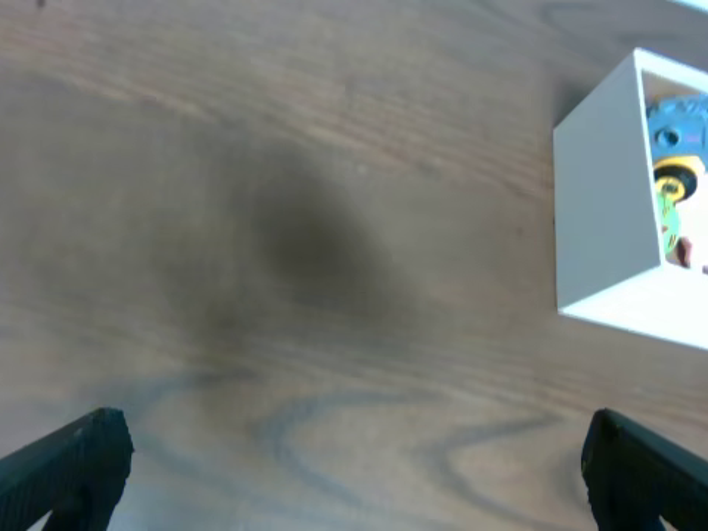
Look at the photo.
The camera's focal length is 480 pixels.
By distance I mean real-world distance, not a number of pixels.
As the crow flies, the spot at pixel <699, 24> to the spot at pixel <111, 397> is 73.6 cm.
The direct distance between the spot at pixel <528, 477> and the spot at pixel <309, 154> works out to 28.2 cm.
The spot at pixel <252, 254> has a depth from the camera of 33.3 cm.
